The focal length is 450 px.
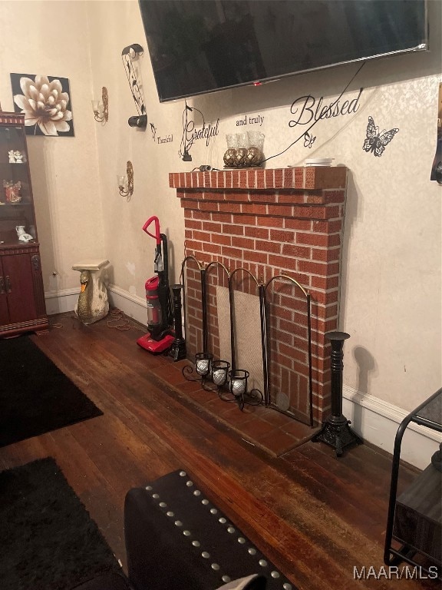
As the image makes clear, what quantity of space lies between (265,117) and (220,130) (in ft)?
1.40

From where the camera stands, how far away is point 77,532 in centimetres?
172

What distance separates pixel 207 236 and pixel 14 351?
1.78 metres

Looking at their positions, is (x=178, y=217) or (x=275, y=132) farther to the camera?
(x=178, y=217)

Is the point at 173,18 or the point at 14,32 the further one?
the point at 14,32

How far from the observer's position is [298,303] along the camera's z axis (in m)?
2.35

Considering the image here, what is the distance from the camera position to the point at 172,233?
11.3 ft

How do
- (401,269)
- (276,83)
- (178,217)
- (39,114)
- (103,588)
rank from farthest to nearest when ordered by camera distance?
(39,114) > (178,217) > (276,83) > (401,269) > (103,588)

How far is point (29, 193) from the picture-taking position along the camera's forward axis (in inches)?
151

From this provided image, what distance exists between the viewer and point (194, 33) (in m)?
2.51

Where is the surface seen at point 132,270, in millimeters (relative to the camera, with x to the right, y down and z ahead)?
(-810, -228, 4141)

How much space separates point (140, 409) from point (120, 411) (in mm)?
117

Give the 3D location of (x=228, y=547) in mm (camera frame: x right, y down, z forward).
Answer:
(14, 490, 882)

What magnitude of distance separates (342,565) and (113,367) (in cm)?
204

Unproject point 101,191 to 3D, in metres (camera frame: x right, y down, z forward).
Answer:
(-1.18, -1.02, 4.48)

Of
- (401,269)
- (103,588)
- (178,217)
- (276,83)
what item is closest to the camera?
(103,588)

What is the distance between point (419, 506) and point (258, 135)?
1.93 m

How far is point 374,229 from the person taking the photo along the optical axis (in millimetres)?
2051

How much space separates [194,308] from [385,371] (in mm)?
1428

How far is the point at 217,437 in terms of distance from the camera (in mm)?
2307

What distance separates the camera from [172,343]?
338 cm

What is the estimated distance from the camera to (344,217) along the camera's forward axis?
2.17 meters

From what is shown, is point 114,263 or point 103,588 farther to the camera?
point 114,263
